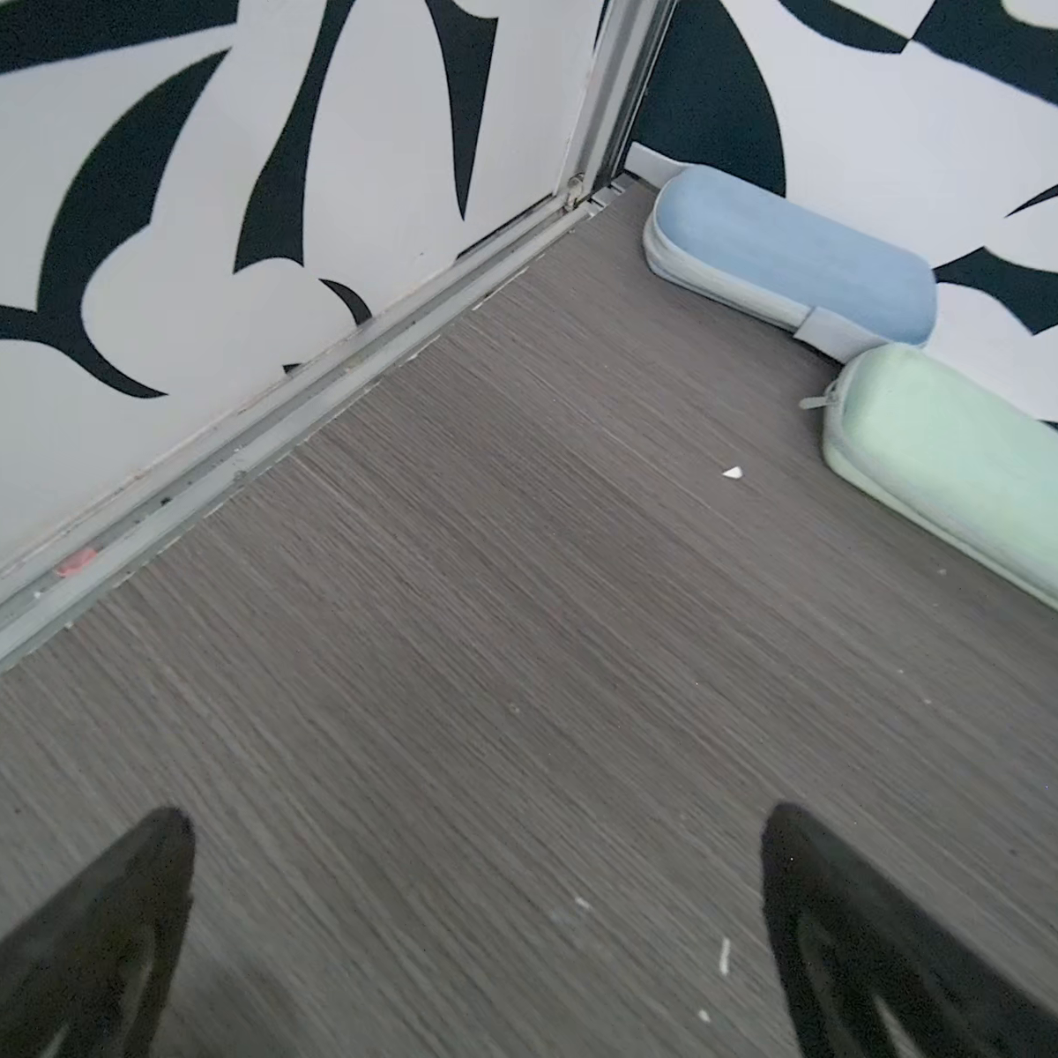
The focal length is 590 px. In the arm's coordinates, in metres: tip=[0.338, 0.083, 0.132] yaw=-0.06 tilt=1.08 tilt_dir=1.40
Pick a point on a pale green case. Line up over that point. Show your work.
Pale green case: pixel (1014, 495)
Where the gripper would land: (378, 902)
Offset right in the picture: about 0.288 m
Offset up in the picture: about 0.156 m
Picture right, in the arm's axes = (cos(yaw), sin(yaw)) = (cos(-0.06), sin(-0.06)) = (0.998, -0.060)
Picture up, in the arm's axes = (-sin(yaw), cos(yaw)) = (0.060, 0.998)
Move = offset right * picture right + offset up * picture up = 0.288 * (0.998, -0.060) + 0.156 * (0.060, 0.998) = (0.297, 0.138) m
Goal = tip + move = (0.338, 0.083) + (0.297, 0.138) = (0.635, 0.221) m
Distance to move = sqrt(0.297^2 + 0.138^2) = 0.327 m
Lined up before moving (within 0.02 m)? 0.327 >= 0.02, so no
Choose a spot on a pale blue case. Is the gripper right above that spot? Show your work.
Pale blue case: pixel (793, 257)
Where the gripper would land: (378, 902)
Offset right in the picture: about 0.220 m
Offset up in the picture: about 0.305 m
Picture right, in the arm's axes = (cos(yaw), sin(yaw)) = (cos(-0.06), sin(-0.06)) = (0.998, -0.060)
Picture up, in the arm's axes = (-sin(yaw), cos(yaw)) = (0.060, 0.998)
Move = offset right * picture right + offset up * picture up = 0.220 * (0.998, -0.060) + 0.305 * (0.060, 0.998) = (0.238, 0.291) m
Goal = tip + move = (0.338, 0.083) + (0.238, 0.291) = (0.576, 0.374) m
Distance to move = sqrt(0.238^2 + 0.291^2) = 0.376 m
Lined up (within 0.02 m)? 0.376 >= 0.02, so no
